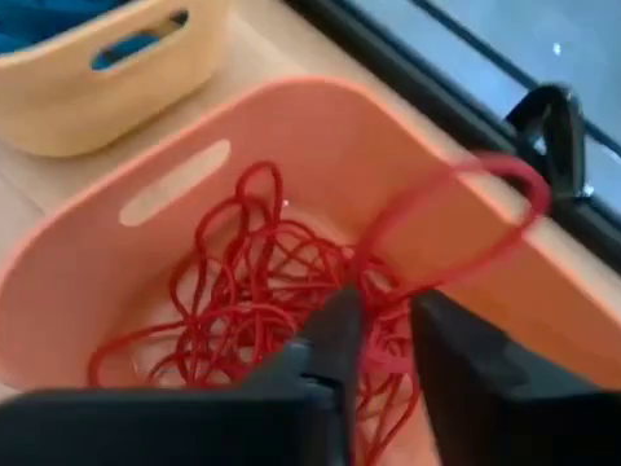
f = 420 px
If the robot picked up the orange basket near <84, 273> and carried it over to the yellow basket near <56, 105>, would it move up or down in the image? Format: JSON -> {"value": "up"}
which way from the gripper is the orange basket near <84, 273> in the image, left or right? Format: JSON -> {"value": "left"}
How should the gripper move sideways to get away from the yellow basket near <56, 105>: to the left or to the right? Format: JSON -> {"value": "right"}
